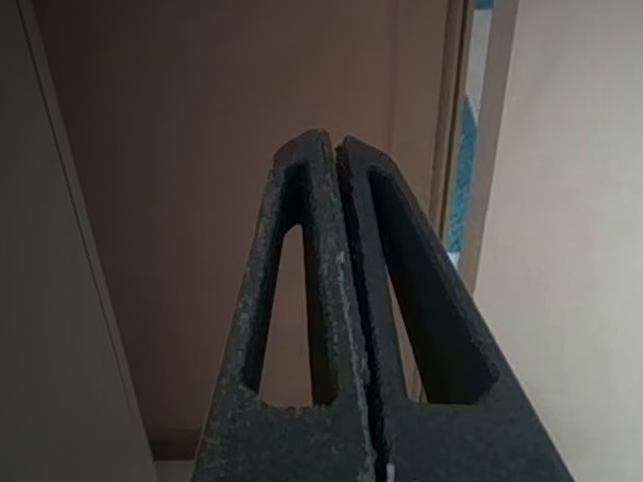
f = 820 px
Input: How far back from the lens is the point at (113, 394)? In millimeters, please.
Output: 698 millimetres
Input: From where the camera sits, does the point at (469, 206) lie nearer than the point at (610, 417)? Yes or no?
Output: yes
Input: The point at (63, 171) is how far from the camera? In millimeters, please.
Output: 579 millimetres
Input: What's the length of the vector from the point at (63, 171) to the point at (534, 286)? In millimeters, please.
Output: 383 millimetres
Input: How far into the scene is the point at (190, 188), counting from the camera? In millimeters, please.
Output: 753 millimetres
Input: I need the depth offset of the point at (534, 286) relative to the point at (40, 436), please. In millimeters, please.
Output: 182 millimetres
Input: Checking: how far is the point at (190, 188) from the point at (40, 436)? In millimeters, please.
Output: 310 millimetres
